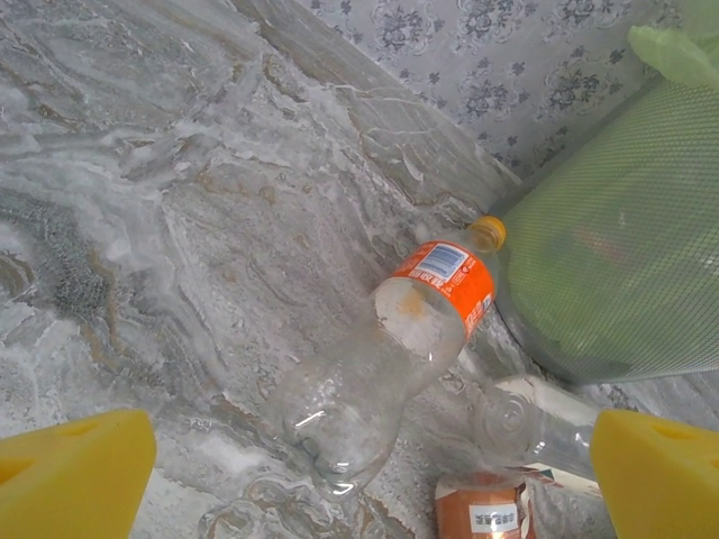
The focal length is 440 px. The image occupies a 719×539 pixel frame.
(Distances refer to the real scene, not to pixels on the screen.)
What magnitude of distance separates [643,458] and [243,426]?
0.223 m

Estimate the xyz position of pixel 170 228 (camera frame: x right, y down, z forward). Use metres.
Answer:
(-0.124, -0.026, 0.279)

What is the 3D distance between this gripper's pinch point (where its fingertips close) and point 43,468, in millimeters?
57

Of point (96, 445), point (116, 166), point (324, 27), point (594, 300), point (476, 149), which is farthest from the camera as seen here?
point (476, 149)

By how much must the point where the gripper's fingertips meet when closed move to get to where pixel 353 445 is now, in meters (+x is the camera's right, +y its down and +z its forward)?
(-0.007, 0.052, 0.125)

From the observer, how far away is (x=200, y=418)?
24.5 centimetres

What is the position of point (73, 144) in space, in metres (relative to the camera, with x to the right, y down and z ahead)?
(-0.180, -0.078, 0.269)

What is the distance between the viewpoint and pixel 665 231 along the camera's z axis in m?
0.282

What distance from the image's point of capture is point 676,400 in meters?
0.496

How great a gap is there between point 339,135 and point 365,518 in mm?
298

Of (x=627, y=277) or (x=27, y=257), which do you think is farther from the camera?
(x=627, y=277)

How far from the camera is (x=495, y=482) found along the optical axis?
267 mm

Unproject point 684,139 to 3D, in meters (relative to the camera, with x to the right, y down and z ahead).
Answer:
(0.205, -0.084, 0.279)

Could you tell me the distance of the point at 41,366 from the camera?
218 millimetres

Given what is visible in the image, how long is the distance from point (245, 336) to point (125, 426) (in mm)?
195

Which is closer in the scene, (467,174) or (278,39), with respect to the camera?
(278,39)

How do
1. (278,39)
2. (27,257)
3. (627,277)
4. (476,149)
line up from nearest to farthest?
(27,257) → (627,277) → (278,39) → (476,149)

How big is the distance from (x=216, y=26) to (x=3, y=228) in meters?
0.236

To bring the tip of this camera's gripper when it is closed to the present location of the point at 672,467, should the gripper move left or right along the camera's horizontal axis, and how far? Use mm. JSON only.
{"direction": "right", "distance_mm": 47}

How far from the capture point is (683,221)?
0.899ft

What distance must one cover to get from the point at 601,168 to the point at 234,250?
28.0cm

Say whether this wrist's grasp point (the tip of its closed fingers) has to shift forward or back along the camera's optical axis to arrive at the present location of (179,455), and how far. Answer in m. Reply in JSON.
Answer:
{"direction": "forward", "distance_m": 0.140}

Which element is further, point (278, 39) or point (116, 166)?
point (278, 39)

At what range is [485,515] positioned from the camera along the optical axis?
0.246 m

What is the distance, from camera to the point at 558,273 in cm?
34.4

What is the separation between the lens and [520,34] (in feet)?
1.367

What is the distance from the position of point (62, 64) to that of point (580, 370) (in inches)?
18.02
